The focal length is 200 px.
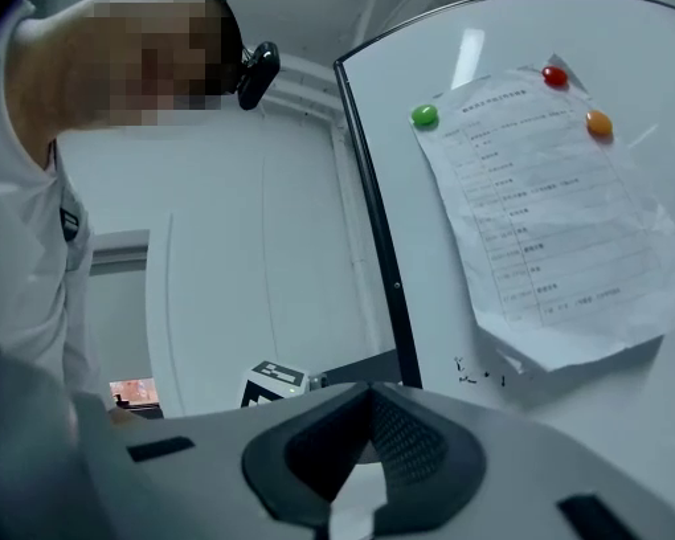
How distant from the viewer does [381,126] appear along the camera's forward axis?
0.223 meters

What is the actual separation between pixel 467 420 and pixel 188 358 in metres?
1.046

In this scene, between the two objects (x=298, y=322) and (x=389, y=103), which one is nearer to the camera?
(x=389, y=103)

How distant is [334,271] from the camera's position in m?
1.207

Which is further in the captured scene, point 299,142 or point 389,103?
point 299,142

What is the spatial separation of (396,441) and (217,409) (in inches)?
40.03

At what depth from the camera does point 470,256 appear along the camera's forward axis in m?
0.137

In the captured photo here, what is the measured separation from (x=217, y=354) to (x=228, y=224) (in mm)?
647

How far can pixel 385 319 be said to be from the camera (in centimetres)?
121.0

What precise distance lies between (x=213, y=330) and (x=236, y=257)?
1.209 feet

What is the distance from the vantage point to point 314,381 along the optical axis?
207 millimetres

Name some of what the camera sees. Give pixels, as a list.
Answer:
- printed sheet (549, 219)

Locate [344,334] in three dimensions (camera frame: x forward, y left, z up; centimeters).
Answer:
(111.0, -3.7, -36.9)

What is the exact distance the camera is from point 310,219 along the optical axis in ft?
4.088

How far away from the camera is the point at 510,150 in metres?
0.128

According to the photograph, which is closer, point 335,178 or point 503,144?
point 503,144

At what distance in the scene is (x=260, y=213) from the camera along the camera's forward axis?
3.648ft

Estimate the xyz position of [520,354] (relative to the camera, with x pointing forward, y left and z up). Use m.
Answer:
(0.091, -0.118, -0.054)
